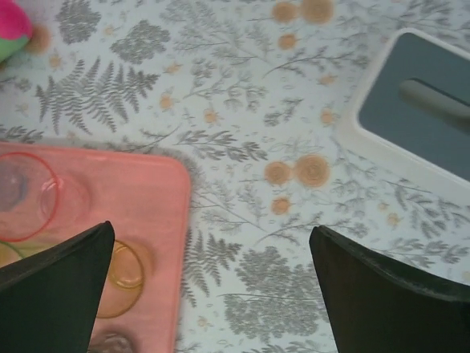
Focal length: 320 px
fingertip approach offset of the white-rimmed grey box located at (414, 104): 19 centimeters
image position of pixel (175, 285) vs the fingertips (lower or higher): lower
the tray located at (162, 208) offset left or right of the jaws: 6 centimeters left
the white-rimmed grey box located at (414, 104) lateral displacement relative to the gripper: 20 centimeters right
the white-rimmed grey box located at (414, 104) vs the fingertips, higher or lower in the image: higher
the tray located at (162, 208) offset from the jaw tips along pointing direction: 14 centimeters
